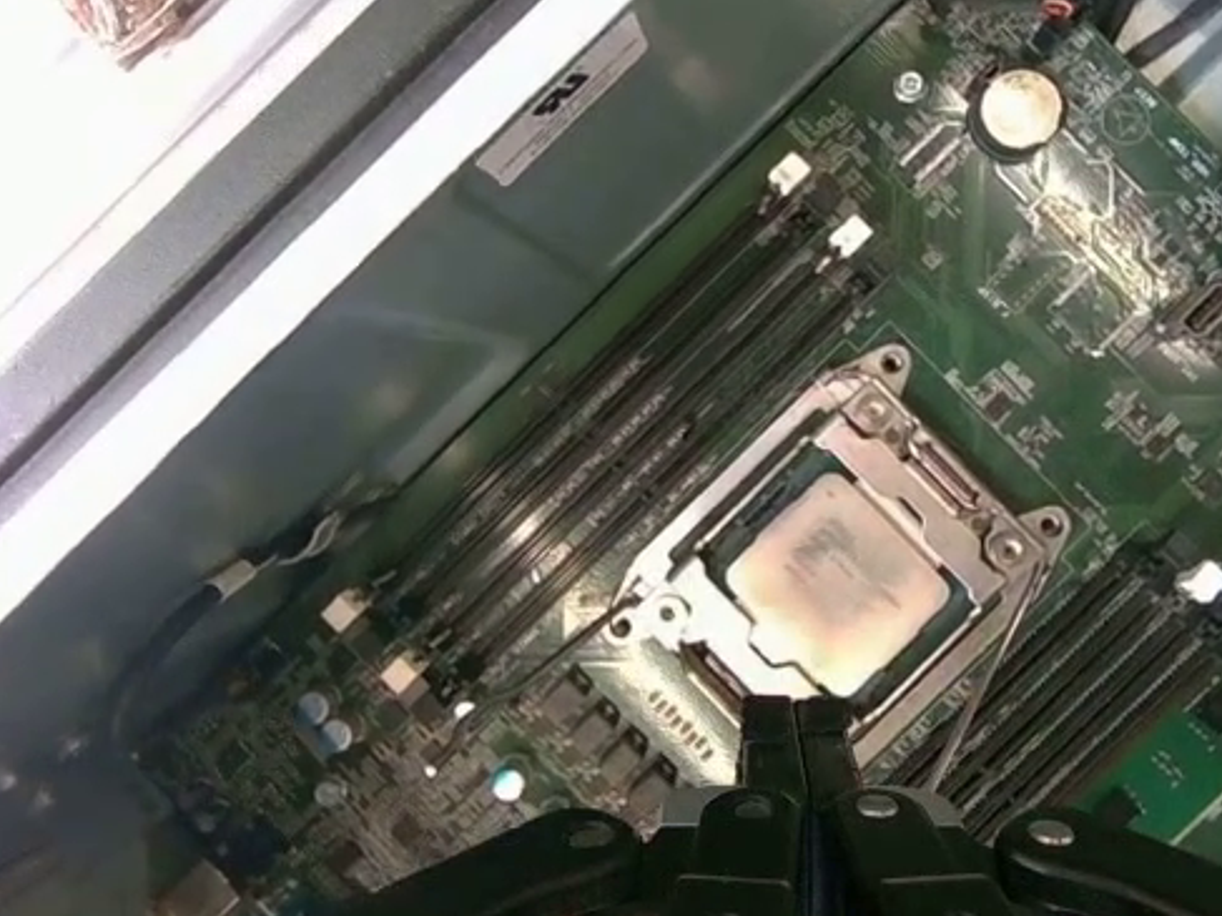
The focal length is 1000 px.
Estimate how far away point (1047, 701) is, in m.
0.241
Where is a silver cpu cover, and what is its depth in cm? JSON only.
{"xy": [849, 565], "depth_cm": 23.8}
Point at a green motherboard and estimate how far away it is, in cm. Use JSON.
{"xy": [1137, 357], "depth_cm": 24.6}
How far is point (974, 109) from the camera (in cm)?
24.8
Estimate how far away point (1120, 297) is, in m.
0.247
